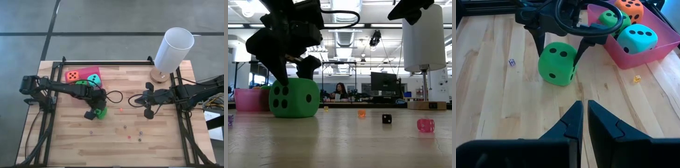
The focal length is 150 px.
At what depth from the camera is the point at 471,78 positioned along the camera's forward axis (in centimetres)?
40.6

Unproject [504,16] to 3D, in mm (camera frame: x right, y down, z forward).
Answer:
(-236, -252, 571)

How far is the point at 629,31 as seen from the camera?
394 millimetres

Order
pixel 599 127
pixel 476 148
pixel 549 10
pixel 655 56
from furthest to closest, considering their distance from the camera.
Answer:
pixel 655 56 > pixel 549 10 > pixel 599 127 > pixel 476 148

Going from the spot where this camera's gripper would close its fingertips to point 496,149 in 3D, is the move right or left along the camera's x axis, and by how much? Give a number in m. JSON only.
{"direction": "left", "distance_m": 0.031}

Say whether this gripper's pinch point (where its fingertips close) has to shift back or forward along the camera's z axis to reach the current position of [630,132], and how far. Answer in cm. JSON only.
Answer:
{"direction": "back", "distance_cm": 4.8}

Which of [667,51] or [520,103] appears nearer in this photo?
[520,103]

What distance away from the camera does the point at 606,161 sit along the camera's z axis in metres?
0.070

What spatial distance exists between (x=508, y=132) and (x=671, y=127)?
358 mm

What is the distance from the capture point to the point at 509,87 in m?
0.392

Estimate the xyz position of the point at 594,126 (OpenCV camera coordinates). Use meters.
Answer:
(0.015, 0.024, 0.087)

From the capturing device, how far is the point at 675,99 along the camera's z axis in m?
0.371

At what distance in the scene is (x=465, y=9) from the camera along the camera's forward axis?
0.565m

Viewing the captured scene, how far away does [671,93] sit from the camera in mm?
383

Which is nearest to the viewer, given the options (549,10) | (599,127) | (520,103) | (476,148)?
(476,148)

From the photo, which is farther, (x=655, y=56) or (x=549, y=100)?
(x=655, y=56)

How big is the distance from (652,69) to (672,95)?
0.091 m

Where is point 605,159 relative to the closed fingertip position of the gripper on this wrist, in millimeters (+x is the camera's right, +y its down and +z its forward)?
(3, 18, -39)

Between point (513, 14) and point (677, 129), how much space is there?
0.634 metres

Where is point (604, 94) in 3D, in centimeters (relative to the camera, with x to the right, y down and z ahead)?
(9.1, 2.5, 38.1)

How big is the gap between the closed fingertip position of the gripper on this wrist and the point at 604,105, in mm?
267

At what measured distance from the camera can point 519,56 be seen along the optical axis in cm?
45.4

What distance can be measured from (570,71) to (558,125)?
0.272m

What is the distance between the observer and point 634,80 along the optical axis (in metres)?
0.404

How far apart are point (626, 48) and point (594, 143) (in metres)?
0.367

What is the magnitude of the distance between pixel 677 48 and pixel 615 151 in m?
0.557

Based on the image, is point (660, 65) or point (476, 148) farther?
point (660, 65)
